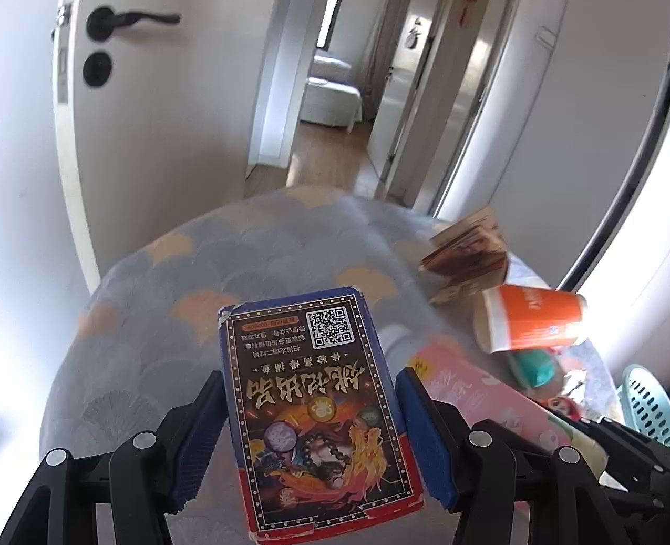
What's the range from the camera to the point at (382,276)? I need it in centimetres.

Looks like 32.0 cm.

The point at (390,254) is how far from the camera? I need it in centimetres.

35.1 cm or so.

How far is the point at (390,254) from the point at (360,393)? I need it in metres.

About 0.258 m, straight-line.

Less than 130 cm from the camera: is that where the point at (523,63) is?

yes

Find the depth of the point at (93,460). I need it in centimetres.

5.9 cm.

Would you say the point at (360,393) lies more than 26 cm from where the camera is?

no

